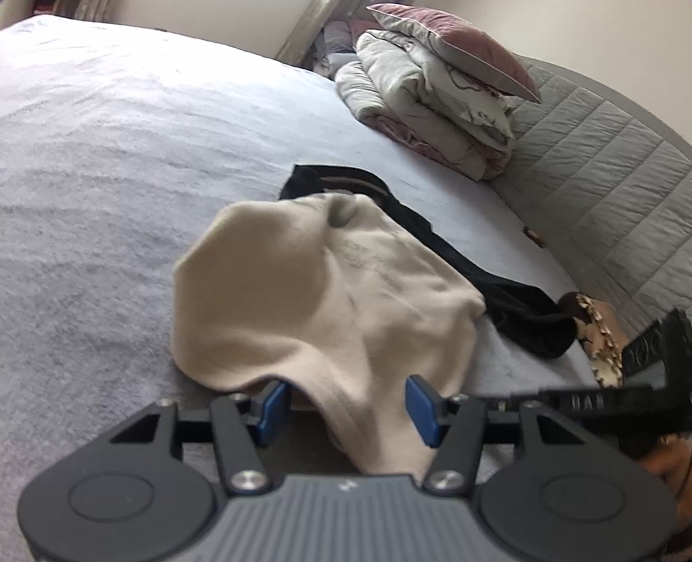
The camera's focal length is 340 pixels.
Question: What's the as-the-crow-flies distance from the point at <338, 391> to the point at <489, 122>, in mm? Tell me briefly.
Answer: From the point at <338, 391> to the point at <489, 122> it is 968 millimetres.

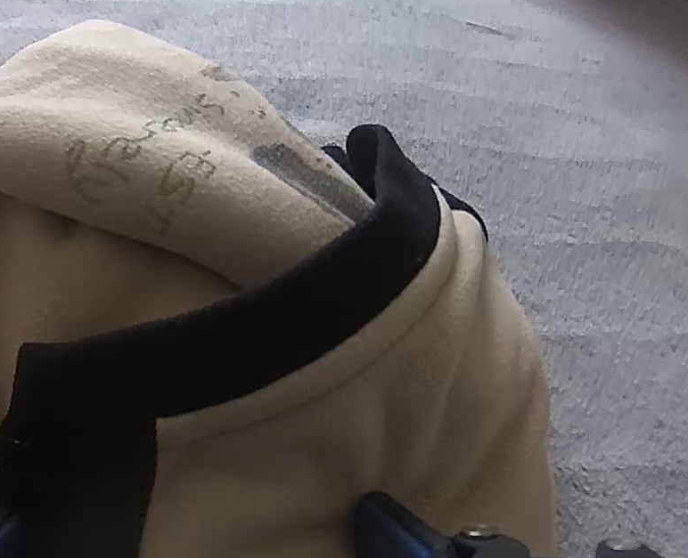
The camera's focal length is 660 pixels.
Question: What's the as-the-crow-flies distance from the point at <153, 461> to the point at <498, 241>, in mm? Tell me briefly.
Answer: From the point at <153, 461> to the point at <498, 241> it is 204 millimetres.

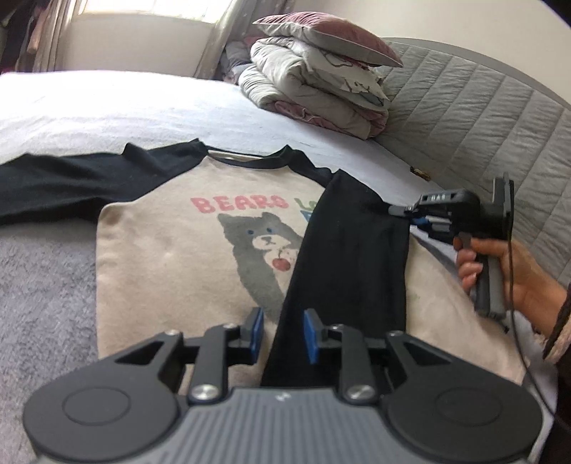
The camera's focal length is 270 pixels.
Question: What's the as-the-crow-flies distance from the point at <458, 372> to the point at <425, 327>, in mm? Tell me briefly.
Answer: From the point at <458, 372> to the point at <425, 327> it is 168 millimetres.

